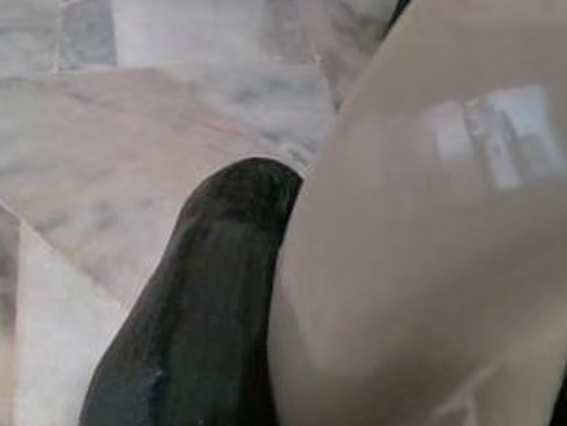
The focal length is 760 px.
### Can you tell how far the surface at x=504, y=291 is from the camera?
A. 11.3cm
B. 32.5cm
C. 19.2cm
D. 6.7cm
D

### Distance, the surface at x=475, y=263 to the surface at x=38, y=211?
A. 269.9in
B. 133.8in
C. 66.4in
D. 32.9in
D

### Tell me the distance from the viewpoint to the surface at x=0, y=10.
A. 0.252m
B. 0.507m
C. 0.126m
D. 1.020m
D

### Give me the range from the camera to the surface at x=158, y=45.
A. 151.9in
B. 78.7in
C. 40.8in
C

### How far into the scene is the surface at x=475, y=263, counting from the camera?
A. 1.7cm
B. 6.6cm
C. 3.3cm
B

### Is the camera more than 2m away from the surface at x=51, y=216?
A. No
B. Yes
A

